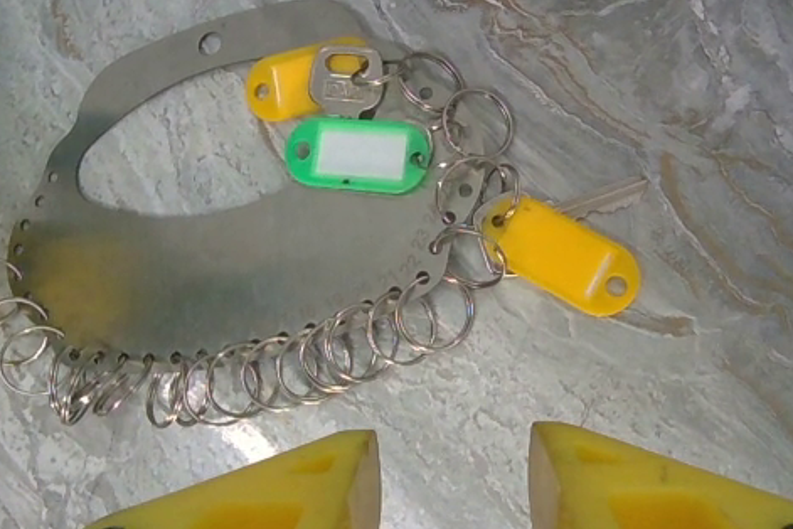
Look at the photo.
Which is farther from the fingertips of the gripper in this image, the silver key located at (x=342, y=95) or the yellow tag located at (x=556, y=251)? the silver key
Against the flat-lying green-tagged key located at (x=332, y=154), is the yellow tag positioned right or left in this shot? right
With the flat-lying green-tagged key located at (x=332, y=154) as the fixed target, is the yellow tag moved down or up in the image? up
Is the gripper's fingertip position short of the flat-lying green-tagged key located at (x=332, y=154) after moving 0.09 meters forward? yep
